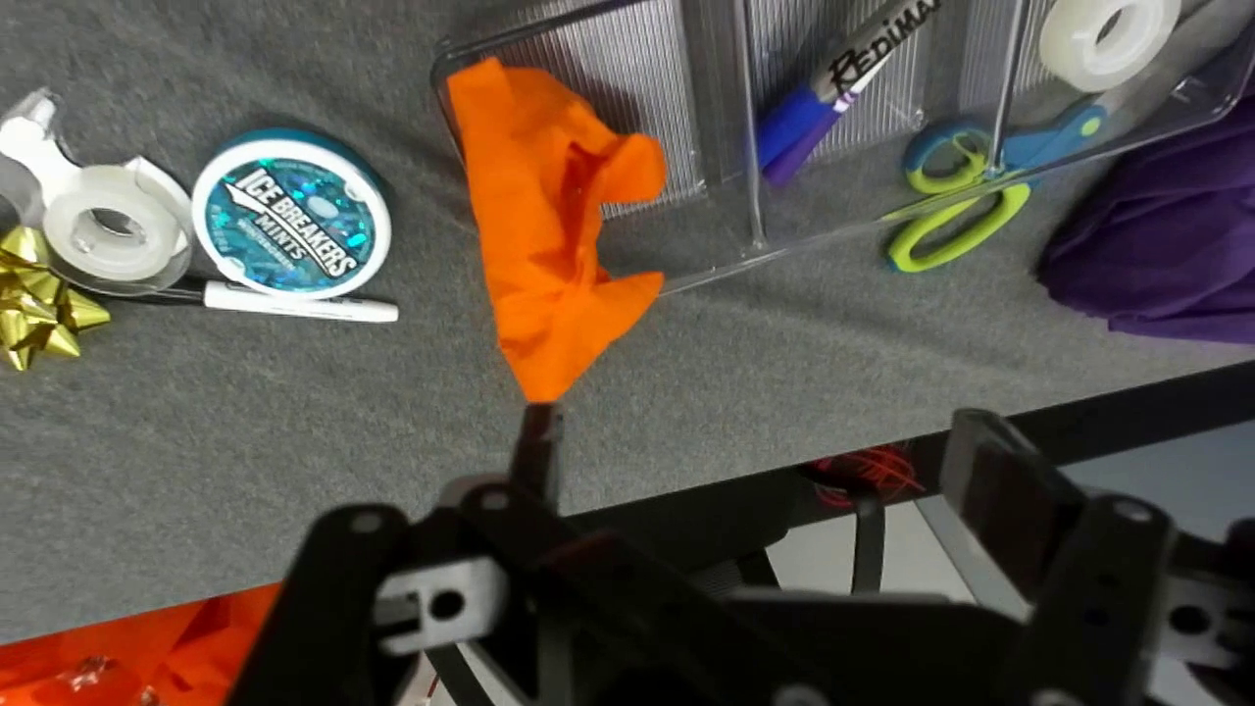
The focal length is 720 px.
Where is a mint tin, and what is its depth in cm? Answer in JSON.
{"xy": [293, 215], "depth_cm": 30.5}
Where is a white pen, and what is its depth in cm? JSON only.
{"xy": [293, 301], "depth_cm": 34.0}
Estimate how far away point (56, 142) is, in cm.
27.8
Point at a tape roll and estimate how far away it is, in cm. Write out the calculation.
Position in the image: (1065, 44)
Edges: (1038, 47), (1162, 47)
Size in pixels = 1162 - 1038 = 124 px
True size ≈ 6.1 cm
Depth = focal length · true size / size in pixels = 720 · 6.1 / 124 = 35.4 cm
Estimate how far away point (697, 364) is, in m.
0.449
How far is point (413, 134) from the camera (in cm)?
31.1
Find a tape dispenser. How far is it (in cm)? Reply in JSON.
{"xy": [64, 167], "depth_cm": 28.2}
